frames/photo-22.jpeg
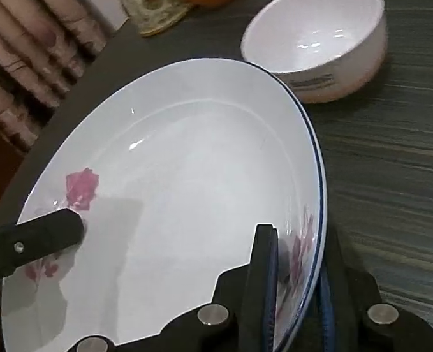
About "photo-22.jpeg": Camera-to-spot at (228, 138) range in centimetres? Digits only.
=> 16.1
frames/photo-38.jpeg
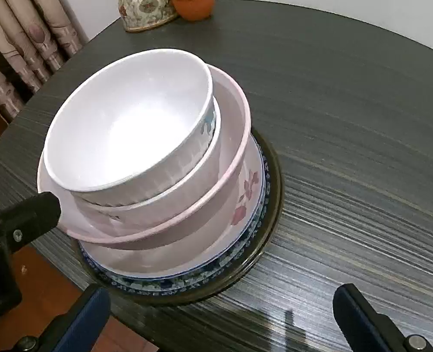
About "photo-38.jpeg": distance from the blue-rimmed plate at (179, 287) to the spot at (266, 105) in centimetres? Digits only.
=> 21.6
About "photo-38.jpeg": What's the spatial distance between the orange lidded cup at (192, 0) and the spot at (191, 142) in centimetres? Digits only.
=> 40.2
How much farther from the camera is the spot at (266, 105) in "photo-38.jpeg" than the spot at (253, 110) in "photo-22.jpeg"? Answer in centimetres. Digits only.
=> 14.4
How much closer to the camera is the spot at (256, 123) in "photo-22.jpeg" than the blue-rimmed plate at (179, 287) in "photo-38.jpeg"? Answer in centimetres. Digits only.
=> 3.2
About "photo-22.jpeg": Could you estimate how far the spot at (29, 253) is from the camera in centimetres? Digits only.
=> 16.6
